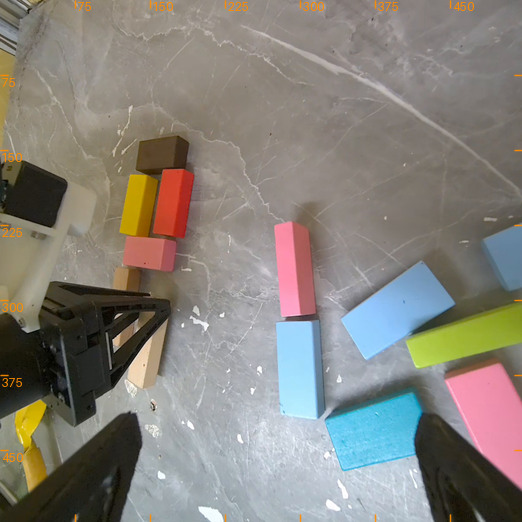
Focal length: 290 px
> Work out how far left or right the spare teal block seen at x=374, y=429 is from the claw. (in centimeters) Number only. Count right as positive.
6.1
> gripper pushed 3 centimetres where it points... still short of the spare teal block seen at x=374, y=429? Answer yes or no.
yes
